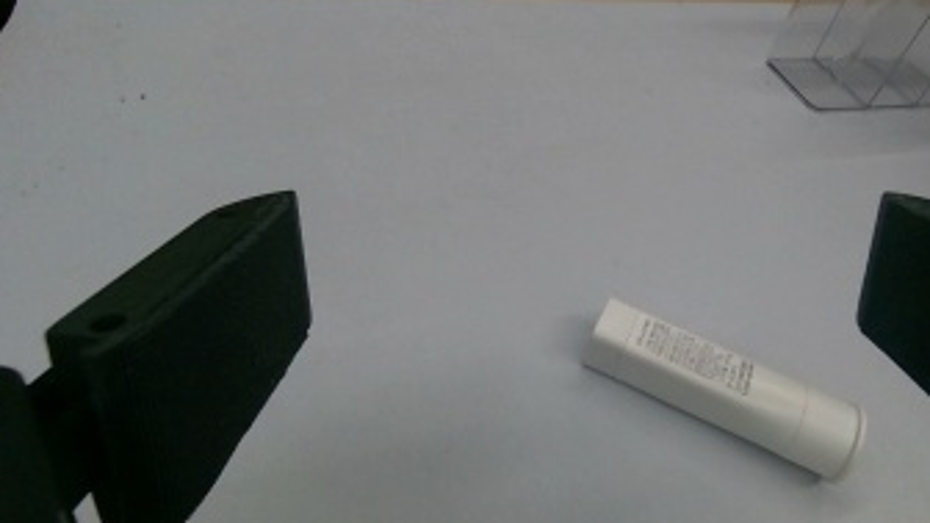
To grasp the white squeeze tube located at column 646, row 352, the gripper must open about 0.02 m.
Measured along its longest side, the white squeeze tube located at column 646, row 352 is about 0.09 m.
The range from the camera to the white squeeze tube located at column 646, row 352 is 0.20 m.
